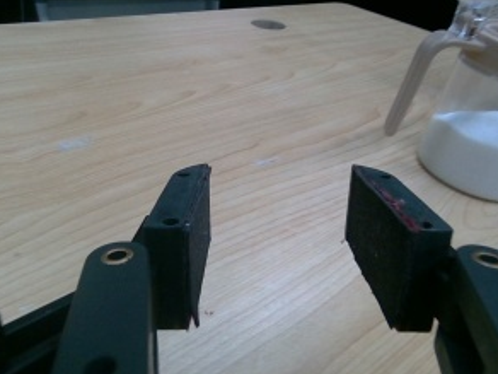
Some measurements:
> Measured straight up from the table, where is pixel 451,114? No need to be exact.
4 centimetres.
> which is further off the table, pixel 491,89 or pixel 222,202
Pixel 491,89.
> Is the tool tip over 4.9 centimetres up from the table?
Yes.
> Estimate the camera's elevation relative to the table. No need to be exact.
14 centimetres.
